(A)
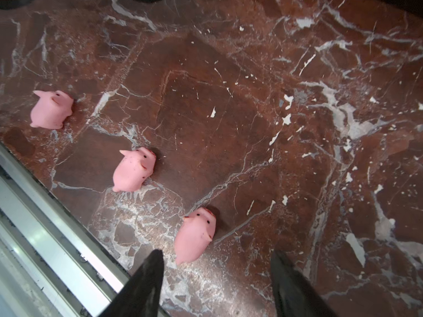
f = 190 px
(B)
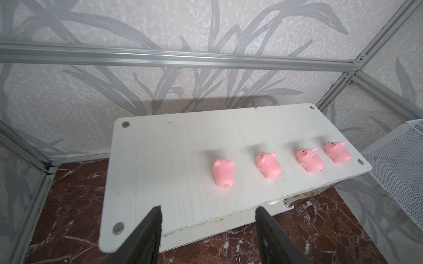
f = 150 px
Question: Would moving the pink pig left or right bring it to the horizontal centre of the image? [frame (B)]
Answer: left

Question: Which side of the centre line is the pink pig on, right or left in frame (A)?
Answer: left

